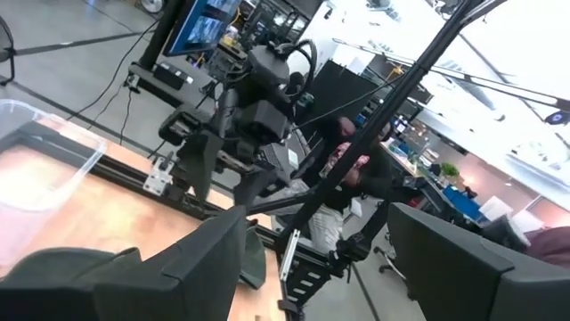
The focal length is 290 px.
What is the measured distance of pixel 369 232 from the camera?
93.7 cm

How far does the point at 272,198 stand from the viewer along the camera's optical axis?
3.080 feet

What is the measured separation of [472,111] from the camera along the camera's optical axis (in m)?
4.759

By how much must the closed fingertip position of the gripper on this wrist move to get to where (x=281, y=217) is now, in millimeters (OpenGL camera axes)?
(-28, -157, -842)

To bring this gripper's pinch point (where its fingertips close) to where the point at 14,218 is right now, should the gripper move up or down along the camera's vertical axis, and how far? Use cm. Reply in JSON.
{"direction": "down", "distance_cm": 5.9}

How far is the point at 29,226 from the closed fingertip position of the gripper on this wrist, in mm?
518

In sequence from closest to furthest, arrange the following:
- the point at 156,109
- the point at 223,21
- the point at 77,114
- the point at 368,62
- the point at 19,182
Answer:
the point at 19,182 → the point at 223,21 → the point at 77,114 → the point at 156,109 → the point at 368,62

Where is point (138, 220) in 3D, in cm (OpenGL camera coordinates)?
(-36.2, -13.9, -69.8)

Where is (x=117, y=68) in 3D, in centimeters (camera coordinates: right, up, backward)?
(-215.3, 120.5, -362.1)

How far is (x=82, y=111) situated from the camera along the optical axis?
2478 millimetres

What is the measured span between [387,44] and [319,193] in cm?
508.6

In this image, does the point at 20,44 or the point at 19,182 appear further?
the point at 20,44

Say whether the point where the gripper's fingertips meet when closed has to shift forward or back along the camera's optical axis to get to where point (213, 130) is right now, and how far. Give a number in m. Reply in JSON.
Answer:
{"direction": "forward", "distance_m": 0.234}

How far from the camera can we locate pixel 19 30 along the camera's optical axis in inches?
114.35

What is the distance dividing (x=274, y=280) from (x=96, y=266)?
1.534ft

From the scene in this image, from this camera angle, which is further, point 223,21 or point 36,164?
point 223,21

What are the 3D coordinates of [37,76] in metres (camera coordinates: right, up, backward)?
(-2.174, 0.760, -2.490)

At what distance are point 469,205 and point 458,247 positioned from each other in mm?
4116

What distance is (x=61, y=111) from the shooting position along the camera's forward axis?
2324 mm

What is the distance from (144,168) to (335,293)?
7.159 feet

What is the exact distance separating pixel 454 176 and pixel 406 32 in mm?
2613

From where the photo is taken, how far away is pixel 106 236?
60.9 cm

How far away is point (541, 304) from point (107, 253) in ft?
1.986

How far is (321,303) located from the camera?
230.6 cm

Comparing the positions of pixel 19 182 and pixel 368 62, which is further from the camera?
pixel 368 62

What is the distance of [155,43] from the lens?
3.601 feet

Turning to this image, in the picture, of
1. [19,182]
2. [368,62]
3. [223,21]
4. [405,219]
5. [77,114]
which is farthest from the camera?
[368,62]
